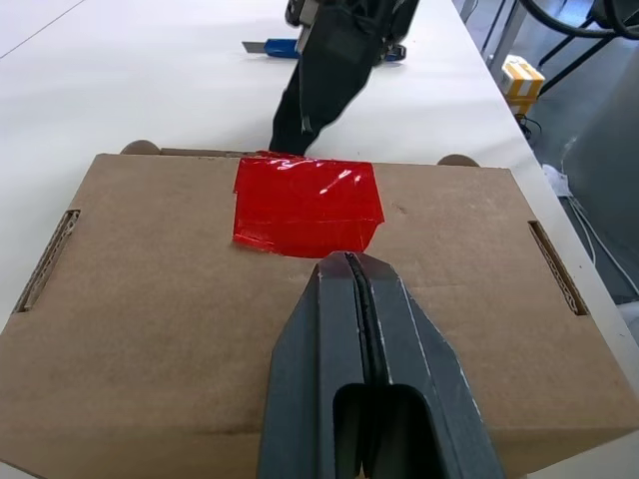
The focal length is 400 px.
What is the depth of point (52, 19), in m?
0.336
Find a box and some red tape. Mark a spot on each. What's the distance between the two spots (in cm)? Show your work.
Box: pixel (143, 329), depth ≈ 9.2 cm
Red tape: pixel (301, 207), depth ≈ 12.0 cm
Gap across the image ≈ 4.8 cm
Depth gap = 12.0 - 9.2 = 2.8 cm
Straight-line distance = √(gap across the image² + depth gap²) = √(4.8² + 2.8²) = 5.6 cm
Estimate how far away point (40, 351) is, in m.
0.088
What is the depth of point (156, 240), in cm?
11.2
